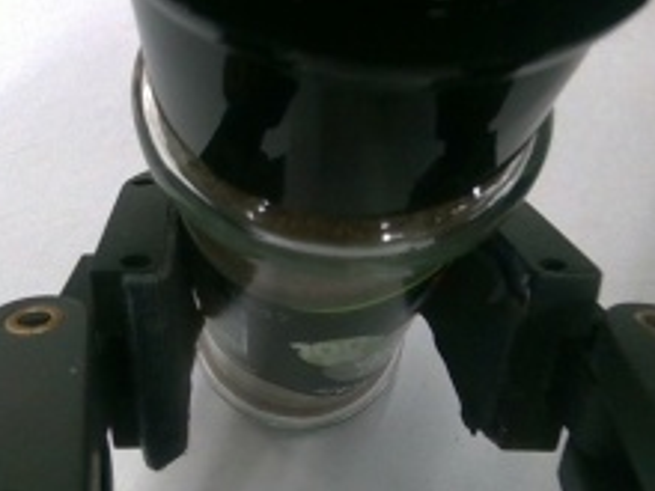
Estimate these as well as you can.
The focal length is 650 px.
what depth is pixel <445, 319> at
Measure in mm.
Roughly 81 mm.
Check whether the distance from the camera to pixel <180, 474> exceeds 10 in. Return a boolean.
False
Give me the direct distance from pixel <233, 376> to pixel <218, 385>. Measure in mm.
Roughly 21 mm.
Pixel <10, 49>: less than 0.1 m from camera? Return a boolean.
False
